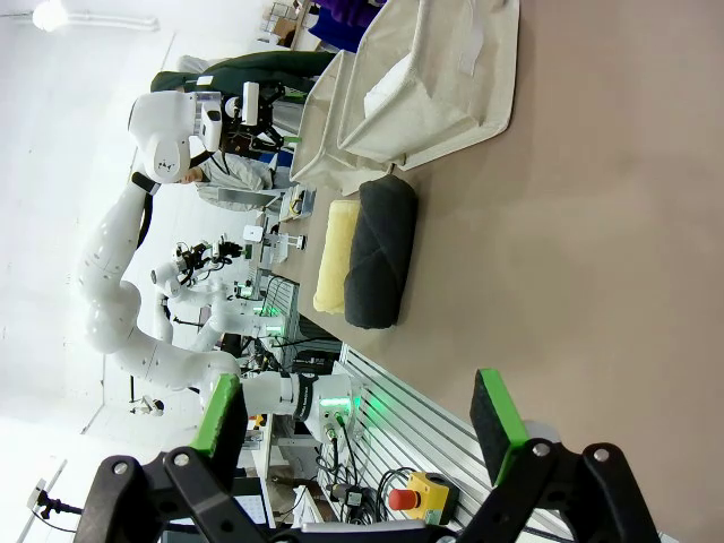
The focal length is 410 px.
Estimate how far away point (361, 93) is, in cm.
63.8
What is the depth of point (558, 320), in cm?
32.4
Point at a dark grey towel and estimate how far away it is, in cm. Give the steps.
Location: (382, 238)
Endpoints: (368, 327), (392, 175)
Size in the image = sqrt((392 - 368)**2 + (327 - 175)**2) = 154 px
Physical size ~ 21.7 cm
Depth = focal length * physical size / size in the image = 410 * 21.7 / 154 = 57.8 cm
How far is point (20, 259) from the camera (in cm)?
388.4
